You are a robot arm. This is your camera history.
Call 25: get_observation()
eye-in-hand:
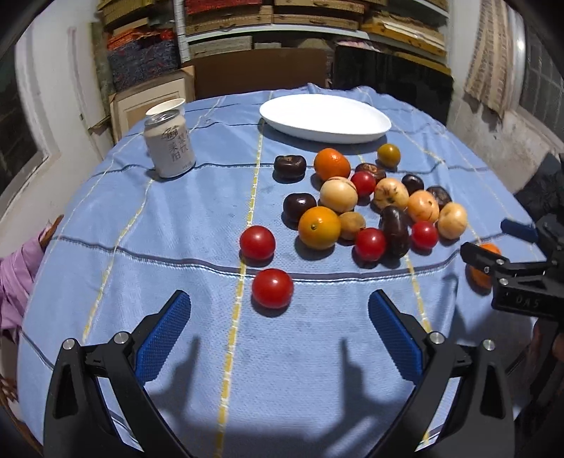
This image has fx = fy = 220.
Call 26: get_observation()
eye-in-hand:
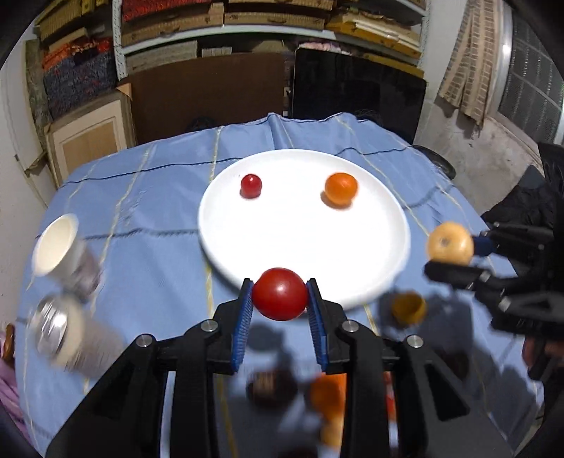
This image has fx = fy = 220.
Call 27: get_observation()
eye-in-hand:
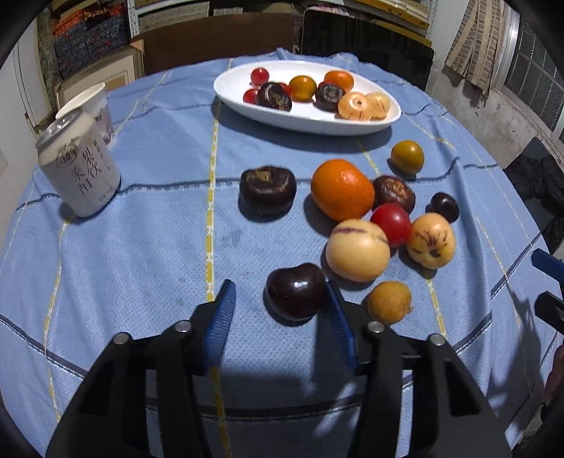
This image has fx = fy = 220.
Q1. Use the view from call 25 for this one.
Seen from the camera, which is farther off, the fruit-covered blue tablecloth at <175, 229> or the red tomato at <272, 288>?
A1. The fruit-covered blue tablecloth.

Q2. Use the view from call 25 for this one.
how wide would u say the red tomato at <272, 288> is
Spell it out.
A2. Three centimetres.

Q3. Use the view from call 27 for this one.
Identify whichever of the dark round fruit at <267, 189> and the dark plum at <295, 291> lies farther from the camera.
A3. The dark round fruit.

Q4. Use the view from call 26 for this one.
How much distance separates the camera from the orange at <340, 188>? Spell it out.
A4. Twenty-seven centimetres.

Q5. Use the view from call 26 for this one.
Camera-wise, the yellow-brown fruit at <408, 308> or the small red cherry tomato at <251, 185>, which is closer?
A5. The yellow-brown fruit.

